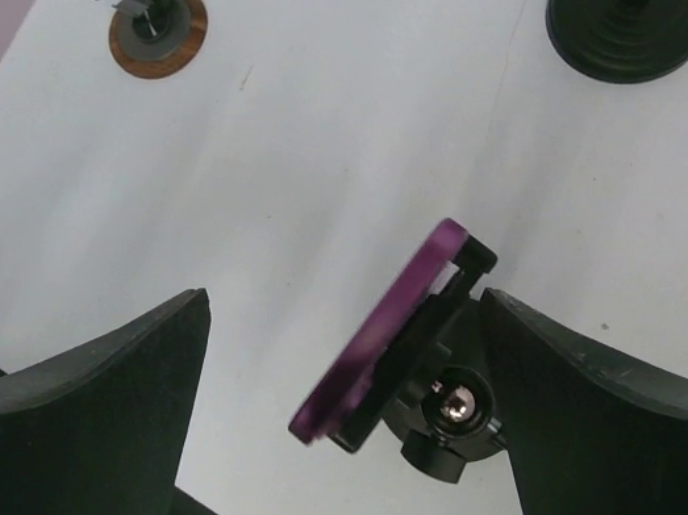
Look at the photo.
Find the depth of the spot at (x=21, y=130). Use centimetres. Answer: Maybe 46.8 centimetres.
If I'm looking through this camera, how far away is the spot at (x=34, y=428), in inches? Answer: 2.7 inches or so.
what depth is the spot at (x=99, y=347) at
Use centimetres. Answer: About 10.1 centimetres.
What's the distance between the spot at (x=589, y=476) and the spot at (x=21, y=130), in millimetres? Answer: Close to 533 millimetres.
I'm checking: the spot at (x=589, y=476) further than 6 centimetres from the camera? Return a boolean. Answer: True
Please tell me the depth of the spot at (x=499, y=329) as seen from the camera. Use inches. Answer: It's roughly 5.3 inches from the lens.
